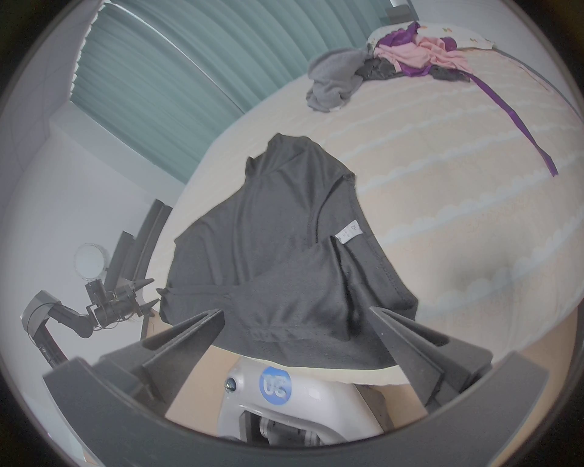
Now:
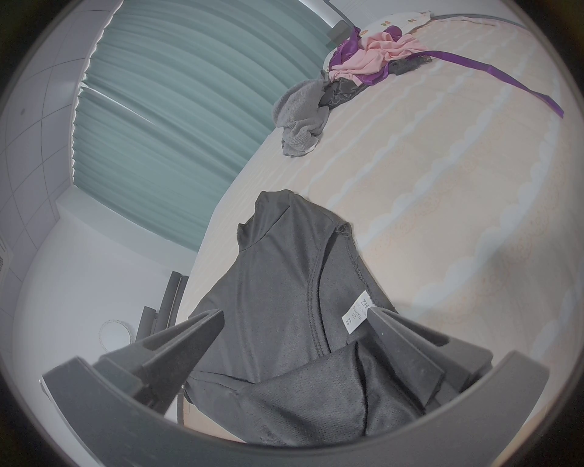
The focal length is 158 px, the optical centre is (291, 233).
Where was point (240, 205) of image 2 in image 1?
[249, 141]
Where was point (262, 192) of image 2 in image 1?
[277, 134]
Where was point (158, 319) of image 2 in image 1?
[134, 245]
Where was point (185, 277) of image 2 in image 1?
[168, 207]
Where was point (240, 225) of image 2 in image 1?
[249, 159]
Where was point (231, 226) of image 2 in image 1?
[235, 158]
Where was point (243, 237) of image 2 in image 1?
[250, 169]
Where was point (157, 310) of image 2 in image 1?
[134, 236]
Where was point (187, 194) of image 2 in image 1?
[187, 122]
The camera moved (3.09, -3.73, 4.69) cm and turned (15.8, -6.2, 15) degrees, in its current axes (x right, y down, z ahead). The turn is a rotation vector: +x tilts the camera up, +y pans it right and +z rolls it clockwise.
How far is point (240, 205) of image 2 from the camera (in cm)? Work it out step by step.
In image 1: (249, 141)
Lens distortion: too large to triangulate
Depth by eye: about 59.6 cm
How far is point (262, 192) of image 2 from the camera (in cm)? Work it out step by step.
In image 1: (277, 134)
Lens distortion: too large to triangulate
Depth by eye: about 40.8 cm
